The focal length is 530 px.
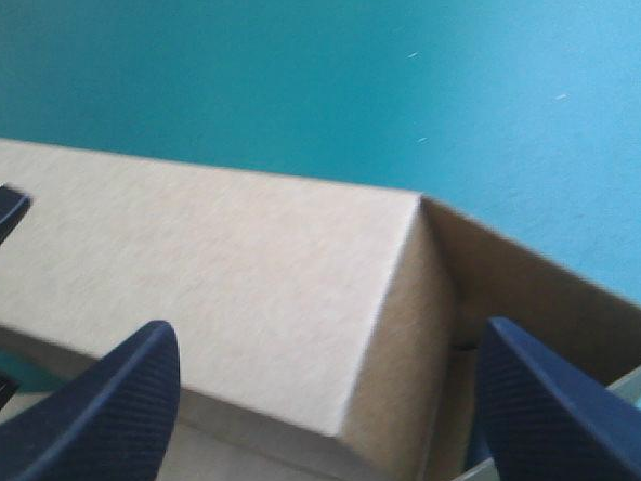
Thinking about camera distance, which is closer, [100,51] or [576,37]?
[576,37]

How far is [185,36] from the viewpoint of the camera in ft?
1.988

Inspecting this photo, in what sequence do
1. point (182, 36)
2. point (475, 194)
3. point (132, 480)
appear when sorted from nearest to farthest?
point (132, 480) < point (475, 194) < point (182, 36)

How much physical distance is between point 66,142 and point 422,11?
0.399 meters

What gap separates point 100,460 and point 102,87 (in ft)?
1.971

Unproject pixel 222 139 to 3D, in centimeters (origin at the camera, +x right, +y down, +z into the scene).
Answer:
(-9.6, -9.9, 51.9)

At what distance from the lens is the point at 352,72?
512 mm

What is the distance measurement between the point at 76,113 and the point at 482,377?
59.6cm

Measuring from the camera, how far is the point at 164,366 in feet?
0.368

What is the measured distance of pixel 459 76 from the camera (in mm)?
473

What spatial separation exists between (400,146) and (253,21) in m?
0.250

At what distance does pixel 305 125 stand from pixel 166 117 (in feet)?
0.522

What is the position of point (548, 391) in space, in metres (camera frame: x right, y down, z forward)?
(0.037, 0.025, 0.089)

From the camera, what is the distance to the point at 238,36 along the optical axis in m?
0.581

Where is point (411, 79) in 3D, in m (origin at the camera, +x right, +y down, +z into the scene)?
(0.084, -0.148, 0.487)

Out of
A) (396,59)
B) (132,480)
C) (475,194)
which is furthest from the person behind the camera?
(396,59)

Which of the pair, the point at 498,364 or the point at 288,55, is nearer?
the point at 498,364

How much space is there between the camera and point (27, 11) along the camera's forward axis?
0.725 m

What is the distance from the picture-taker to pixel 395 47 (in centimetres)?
51.0

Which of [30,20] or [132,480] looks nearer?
[132,480]

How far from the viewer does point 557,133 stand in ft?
1.385

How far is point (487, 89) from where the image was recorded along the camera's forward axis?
0.459 meters

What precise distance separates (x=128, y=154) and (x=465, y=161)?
1.094 ft
